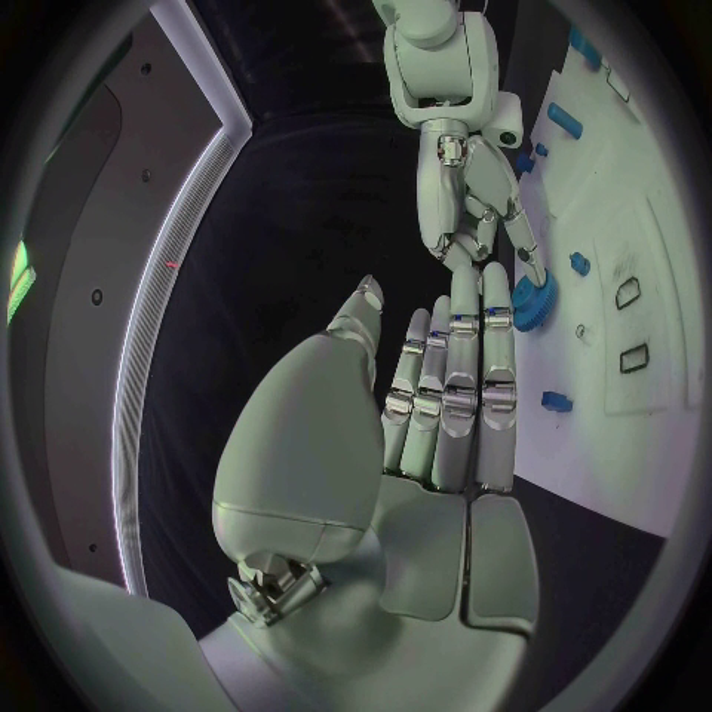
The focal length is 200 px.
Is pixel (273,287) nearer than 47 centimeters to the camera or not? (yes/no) no
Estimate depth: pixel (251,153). around 88.4 centimeters
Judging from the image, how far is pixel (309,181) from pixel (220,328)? around 64.8 centimeters
